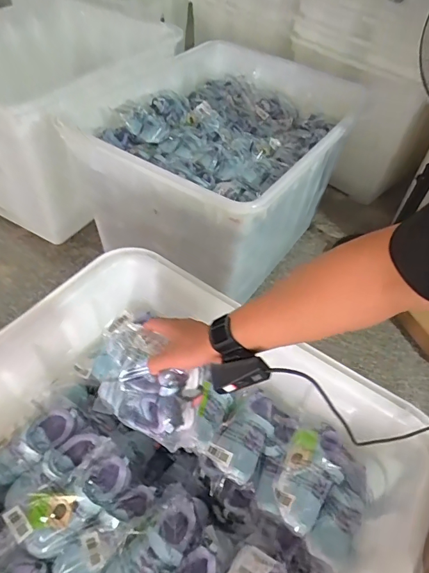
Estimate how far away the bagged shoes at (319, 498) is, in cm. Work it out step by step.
Edges: (330, 428), (330, 564)
True size: about 23.5 cm
Size in pixels = 564 - 428 = 136 px
Focal length: about 410 px
Distance from the camera = focal length * true size / size in pixels = 410 * 23.5 / 136 = 70.8 cm
